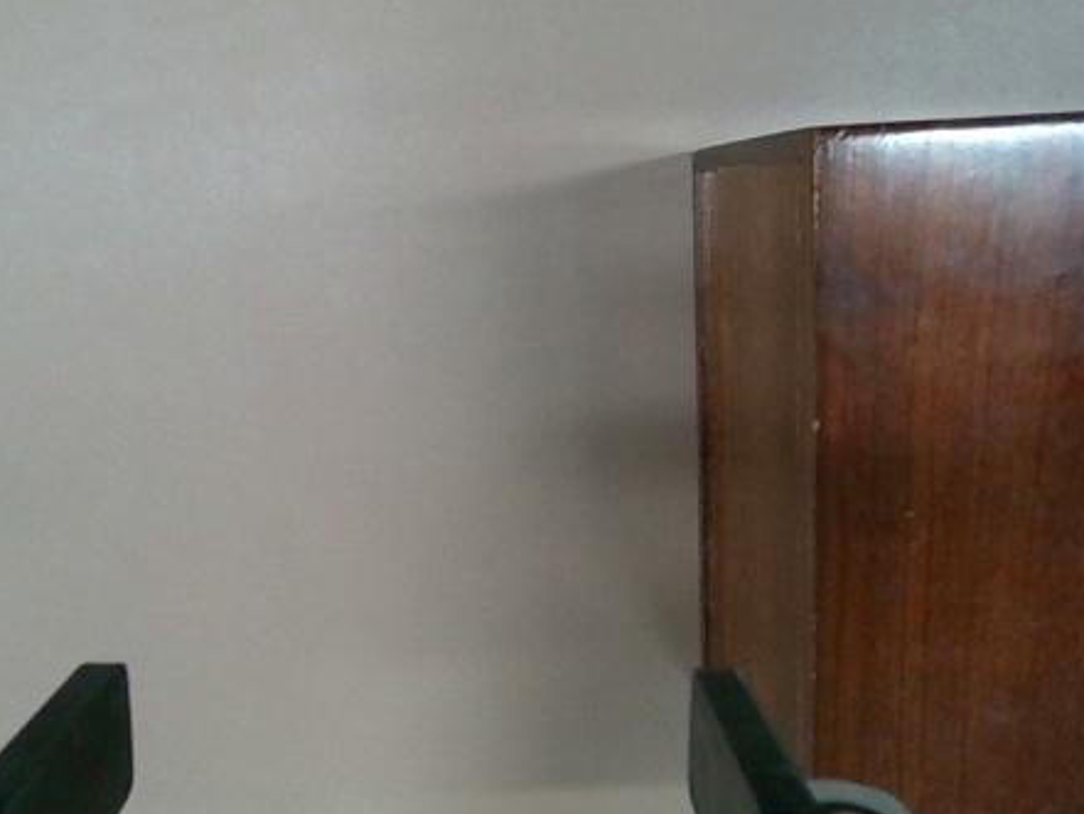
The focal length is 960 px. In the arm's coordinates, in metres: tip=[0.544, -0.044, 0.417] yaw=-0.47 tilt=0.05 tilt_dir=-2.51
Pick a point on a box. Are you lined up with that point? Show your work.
Box: at (1004, 495)
Going straight down, the gripper lands at: (468, 368)
Error right in the picture ≈ 0.216 m
Error up in the picture ≈ -0.024 m
Picture right, in the arm's axes = (cos(yaw), sin(yaw)) = (cos(-0.47), sin(-0.47)) = (0.892, -0.453)
Picture up, in the arm's axes = (-sin(yaw), cos(yaw)) = (0.453, 0.892)
Move = error right × picture right + error up × picture up = 0.216 × (0.892, -0.453) + (-0.024) × (0.453, 0.892) = (0.182, -0.119) m
Target = tip + move = (0.544, -0.044) + (0.182, -0.119) = (0.726, -0.163) m
Length of the move = √(0.182² + (-0.119)²) = 0.217 m
Lined up (within 0.02 m)? 0.217 ≥ 0.02, so no
